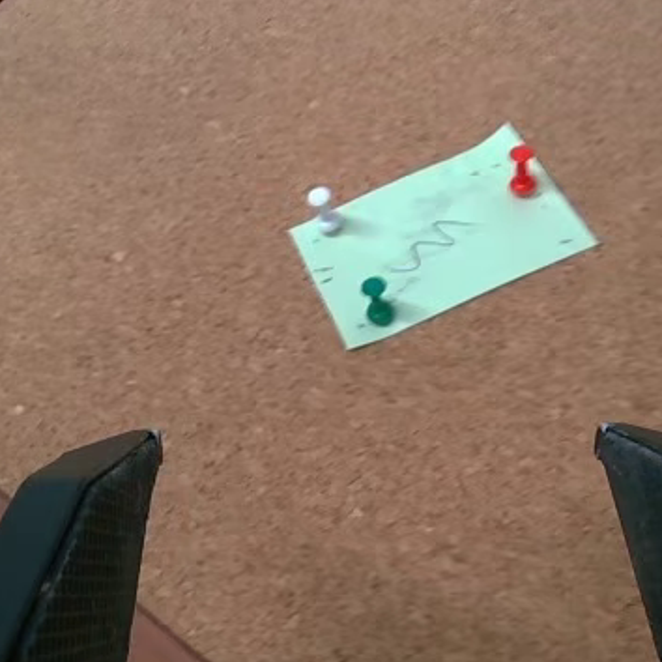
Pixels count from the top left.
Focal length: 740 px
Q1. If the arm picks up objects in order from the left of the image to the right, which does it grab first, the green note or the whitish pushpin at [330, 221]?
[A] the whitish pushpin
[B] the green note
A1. [A]

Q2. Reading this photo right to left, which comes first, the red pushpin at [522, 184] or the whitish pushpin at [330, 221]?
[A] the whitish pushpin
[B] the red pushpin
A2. [B]

